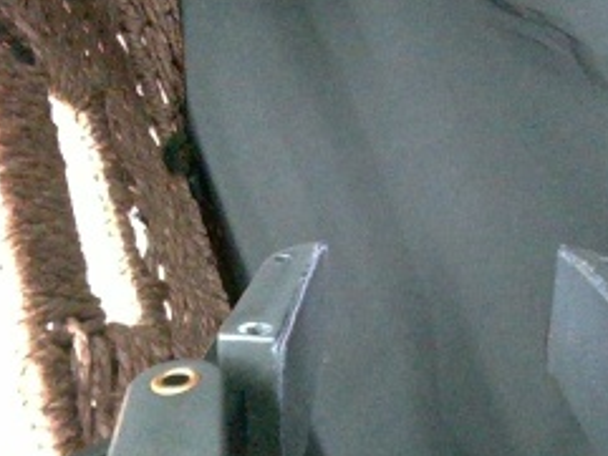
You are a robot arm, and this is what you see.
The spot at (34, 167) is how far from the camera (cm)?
about 14.6 centimeters
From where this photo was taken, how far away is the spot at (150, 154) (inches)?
about 8.9 inches
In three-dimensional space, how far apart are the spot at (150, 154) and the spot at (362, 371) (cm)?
about 11.9 centimeters
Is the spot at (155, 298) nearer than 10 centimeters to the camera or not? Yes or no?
no
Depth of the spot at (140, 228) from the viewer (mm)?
about 187 millimeters
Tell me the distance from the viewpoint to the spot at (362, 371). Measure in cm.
about 18.1 centimeters
